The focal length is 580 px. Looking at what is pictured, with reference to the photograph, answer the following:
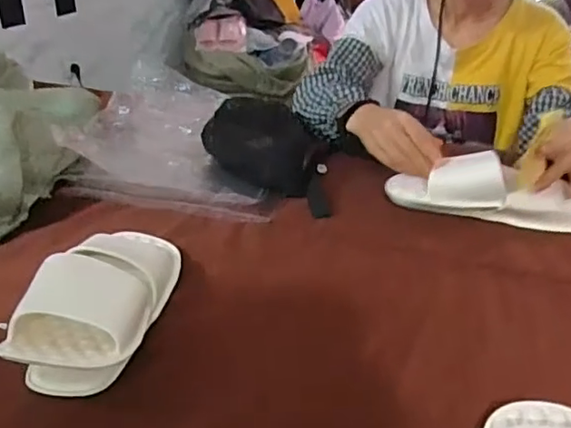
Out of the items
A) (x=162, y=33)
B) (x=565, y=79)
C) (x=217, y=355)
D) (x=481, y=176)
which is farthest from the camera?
(x=162, y=33)

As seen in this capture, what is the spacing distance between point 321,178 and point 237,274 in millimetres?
275

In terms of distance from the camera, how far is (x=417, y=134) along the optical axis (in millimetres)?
783

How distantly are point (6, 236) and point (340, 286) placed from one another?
0.39m

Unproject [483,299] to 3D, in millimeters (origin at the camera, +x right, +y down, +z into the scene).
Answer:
(202, 87, 596)

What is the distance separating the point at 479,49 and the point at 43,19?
1509 millimetres

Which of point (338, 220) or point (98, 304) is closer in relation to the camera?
point (98, 304)

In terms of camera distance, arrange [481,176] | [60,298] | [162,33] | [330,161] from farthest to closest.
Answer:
[162,33] → [330,161] → [481,176] → [60,298]

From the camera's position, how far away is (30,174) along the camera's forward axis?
754 millimetres

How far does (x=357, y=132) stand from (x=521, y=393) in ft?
1.46

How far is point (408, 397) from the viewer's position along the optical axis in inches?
19.53

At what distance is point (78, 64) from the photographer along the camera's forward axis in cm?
210.6

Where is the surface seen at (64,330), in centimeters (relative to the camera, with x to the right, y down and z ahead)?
(-18.1, 9.6, 47.9)

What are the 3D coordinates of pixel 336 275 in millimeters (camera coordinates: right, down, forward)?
(55, 67, 637)

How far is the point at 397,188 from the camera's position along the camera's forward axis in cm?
75.8

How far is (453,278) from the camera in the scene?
0.63 m

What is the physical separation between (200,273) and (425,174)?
315 millimetres

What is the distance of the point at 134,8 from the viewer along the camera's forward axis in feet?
7.72

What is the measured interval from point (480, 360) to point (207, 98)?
2.294 ft

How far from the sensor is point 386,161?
787 mm

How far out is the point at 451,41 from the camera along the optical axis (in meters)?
1.06

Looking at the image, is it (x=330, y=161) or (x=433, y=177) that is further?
(x=330, y=161)

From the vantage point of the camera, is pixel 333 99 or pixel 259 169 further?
pixel 333 99
